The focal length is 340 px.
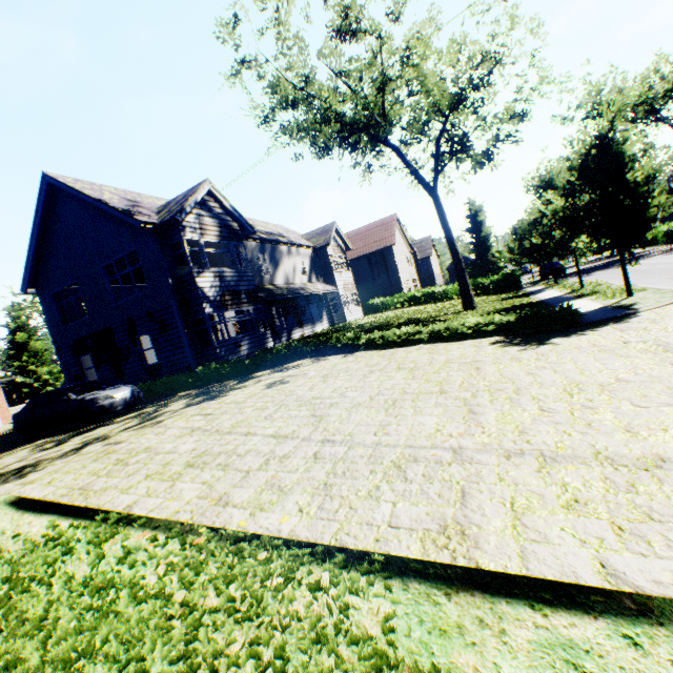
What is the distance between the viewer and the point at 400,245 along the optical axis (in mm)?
42844

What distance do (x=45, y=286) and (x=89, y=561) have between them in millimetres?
20993

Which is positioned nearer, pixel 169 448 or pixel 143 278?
pixel 169 448

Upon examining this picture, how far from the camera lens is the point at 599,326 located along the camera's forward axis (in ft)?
31.7

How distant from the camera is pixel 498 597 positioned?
2.39 metres

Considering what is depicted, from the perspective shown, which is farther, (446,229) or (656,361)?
(446,229)

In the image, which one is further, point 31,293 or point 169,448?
point 31,293

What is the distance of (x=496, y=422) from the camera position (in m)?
4.85

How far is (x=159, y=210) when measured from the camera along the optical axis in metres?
17.1

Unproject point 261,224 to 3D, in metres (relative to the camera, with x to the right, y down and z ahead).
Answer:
(-6.50, -9.68, 29.08)

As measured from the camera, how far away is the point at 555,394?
5.44 metres

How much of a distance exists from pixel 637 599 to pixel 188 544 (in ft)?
12.5

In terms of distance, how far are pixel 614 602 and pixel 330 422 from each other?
4.36 metres

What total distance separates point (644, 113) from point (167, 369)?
168 feet

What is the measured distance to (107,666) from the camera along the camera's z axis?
2.40 m

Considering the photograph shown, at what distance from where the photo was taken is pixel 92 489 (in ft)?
16.9

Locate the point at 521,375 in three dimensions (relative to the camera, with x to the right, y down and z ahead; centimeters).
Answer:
(367, 79, 670)

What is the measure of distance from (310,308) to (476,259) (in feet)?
133

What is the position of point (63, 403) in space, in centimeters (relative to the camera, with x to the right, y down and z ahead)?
(-984, 241, 1213)

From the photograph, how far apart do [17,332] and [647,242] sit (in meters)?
80.4

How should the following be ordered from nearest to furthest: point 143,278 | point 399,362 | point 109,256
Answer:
point 399,362, point 109,256, point 143,278

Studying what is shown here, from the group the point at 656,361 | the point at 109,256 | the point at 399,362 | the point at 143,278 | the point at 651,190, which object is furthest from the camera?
the point at 143,278

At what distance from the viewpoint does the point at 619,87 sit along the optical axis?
32.5 meters
